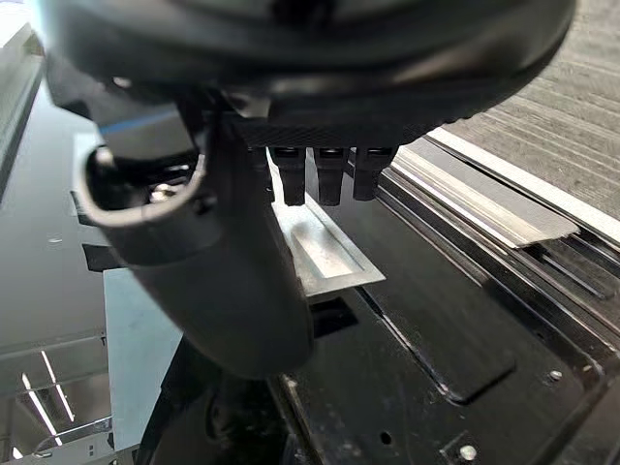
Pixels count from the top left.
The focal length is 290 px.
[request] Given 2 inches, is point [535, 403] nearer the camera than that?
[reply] no
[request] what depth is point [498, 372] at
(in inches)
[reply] 6.2 inches
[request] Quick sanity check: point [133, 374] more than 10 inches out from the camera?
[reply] no
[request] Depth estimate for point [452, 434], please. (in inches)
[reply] 5.2 inches
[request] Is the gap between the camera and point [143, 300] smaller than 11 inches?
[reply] yes
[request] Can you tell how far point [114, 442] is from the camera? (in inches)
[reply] 5.1 inches
